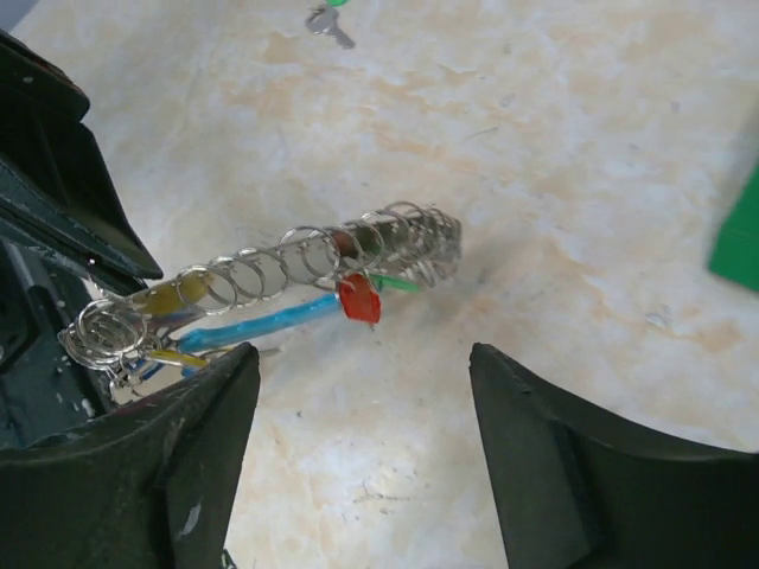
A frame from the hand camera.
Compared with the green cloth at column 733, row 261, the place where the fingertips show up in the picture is lower.
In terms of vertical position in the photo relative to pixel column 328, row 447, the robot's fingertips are further up.
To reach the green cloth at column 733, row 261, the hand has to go right.
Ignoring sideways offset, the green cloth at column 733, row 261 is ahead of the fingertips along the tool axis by 6.6 cm.
